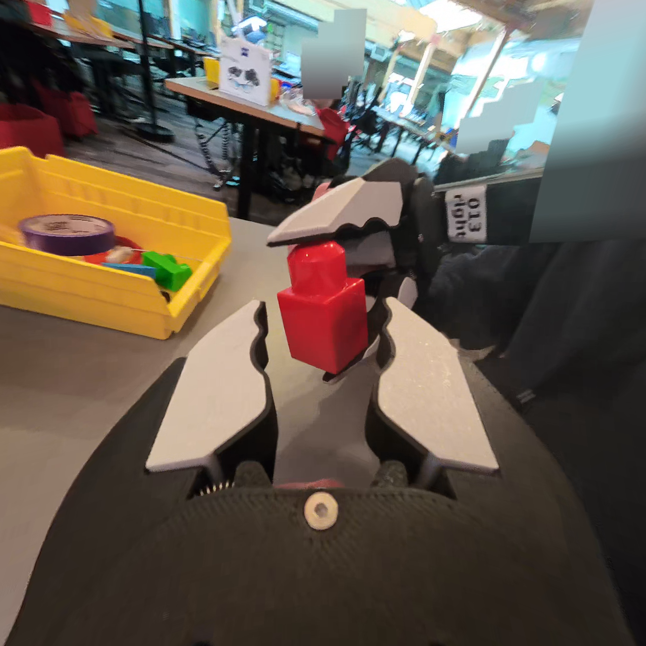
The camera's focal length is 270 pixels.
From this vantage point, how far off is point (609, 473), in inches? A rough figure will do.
8 in.

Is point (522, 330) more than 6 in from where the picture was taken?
Yes.

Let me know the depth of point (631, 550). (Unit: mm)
I'd estimate 177 mm.

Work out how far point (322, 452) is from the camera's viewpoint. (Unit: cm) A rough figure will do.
Around 28 cm.

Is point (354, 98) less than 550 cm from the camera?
Yes.

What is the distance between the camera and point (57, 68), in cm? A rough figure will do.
It's about 225 cm away.

